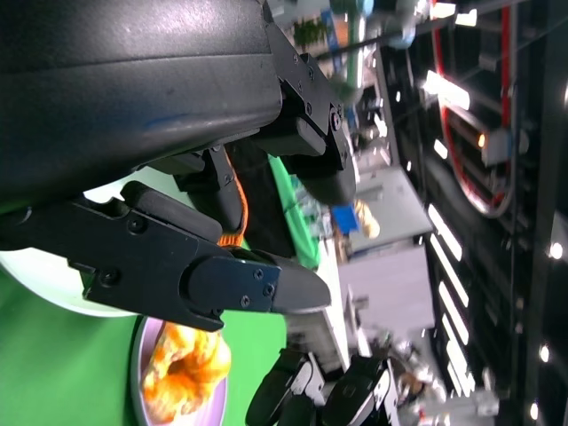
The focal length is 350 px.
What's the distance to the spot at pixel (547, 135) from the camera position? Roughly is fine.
346 cm, roughly.
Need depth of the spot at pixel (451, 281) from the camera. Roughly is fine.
Depth: 559 cm.
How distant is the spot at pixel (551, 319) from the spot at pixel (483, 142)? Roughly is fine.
Estimated: 228 cm.
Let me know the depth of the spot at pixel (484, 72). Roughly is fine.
Close to 447 cm.
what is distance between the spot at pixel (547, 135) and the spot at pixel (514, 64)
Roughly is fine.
Just about 84 cm.
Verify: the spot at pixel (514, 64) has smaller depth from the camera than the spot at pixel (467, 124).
Yes.
